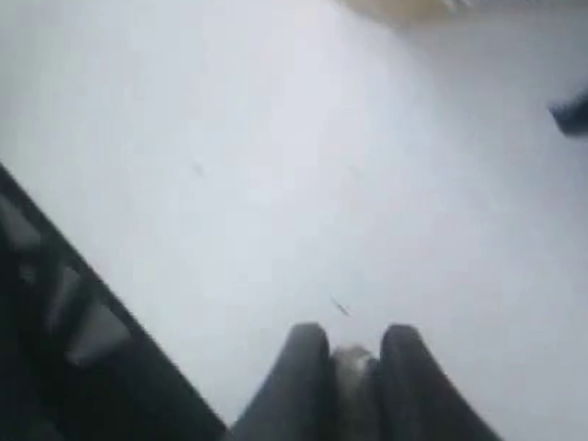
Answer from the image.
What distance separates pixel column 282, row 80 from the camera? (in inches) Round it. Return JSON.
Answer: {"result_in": 12}
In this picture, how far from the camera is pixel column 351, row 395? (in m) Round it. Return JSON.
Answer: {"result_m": 0.10}
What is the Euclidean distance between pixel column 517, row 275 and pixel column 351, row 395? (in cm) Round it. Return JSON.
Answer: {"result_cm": 17}
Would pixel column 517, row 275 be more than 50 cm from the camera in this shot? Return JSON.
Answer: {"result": false}
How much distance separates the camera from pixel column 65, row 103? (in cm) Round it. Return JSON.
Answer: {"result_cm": 38}
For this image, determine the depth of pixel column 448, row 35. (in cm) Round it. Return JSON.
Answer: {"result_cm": 27}
